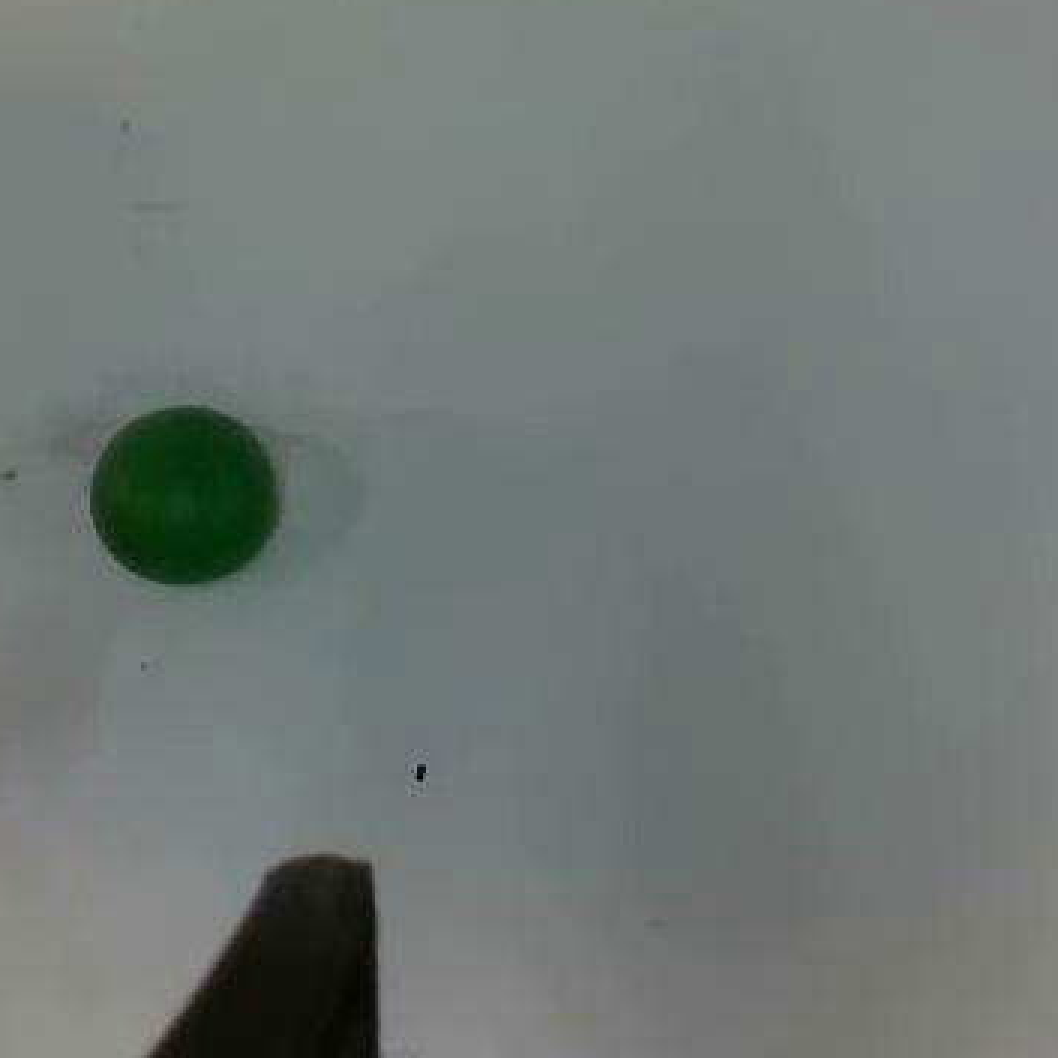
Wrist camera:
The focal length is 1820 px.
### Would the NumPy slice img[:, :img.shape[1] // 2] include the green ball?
yes

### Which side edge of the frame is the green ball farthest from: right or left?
right

